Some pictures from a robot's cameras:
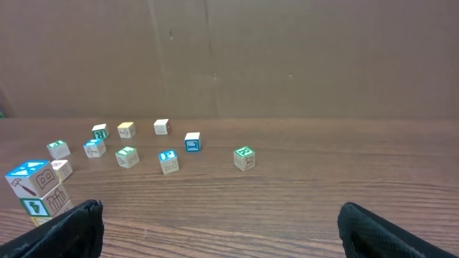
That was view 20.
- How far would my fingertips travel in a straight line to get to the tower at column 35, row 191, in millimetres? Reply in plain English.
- roughly 286 mm
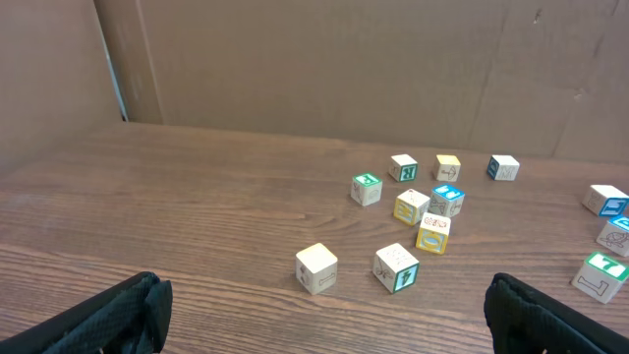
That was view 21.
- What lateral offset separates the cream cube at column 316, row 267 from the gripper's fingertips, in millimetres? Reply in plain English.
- Close to 2 mm right.
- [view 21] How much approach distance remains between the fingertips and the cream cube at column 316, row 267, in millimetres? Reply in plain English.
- Close to 152 mm.
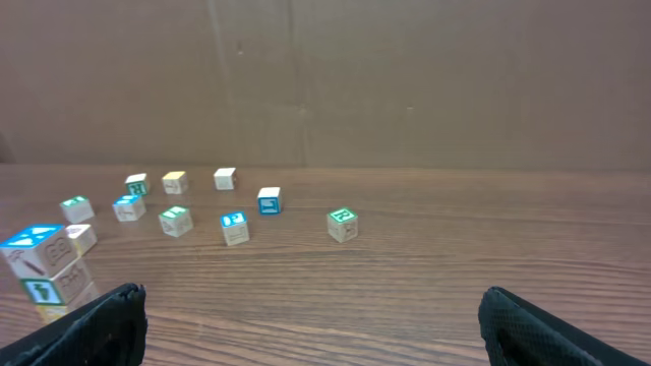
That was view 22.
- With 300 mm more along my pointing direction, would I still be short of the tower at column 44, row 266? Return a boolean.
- false
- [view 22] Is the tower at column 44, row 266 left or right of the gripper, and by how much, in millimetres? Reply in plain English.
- For the tower at column 44, row 266: 226 mm left.
